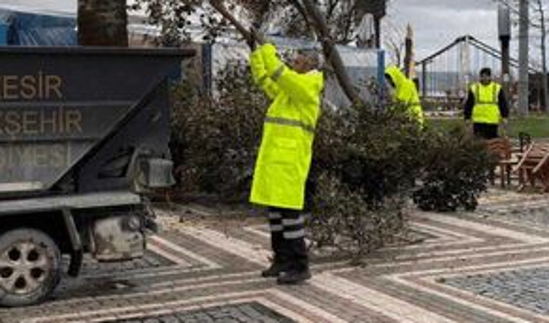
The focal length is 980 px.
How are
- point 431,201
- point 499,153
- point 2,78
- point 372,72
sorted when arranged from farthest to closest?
point 372,72
point 499,153
point 431,201
point 2,78

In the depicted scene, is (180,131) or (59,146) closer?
(59,146)

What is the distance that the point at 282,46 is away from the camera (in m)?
15.3

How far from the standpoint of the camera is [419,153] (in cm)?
1050

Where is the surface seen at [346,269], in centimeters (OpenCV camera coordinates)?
(59, 88, 820)

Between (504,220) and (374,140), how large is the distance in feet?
6.64

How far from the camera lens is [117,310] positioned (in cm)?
681

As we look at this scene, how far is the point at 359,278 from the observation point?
783 centimetres

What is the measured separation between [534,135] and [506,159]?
31.1ft

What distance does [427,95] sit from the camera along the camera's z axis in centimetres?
4038

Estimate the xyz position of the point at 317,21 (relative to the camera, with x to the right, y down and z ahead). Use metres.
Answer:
(0.53, -1.71, 12.01)

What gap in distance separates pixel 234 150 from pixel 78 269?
14.7ft

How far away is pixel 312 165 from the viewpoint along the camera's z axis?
393 inches

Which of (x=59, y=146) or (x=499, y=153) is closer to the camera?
(x=59, y=146)

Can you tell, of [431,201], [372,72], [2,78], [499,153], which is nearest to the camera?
[2,78]

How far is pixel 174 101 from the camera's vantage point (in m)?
12.5

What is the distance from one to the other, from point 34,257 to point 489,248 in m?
4.37

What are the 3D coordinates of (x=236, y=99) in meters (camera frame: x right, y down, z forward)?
(-0.44, -0.74, 11.63)

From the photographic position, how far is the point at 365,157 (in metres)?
10.0

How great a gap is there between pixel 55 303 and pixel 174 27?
4.62 m

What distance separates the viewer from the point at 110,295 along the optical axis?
727 cm

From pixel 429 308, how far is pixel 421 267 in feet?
4.79

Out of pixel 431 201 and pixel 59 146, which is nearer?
pixel 59 146
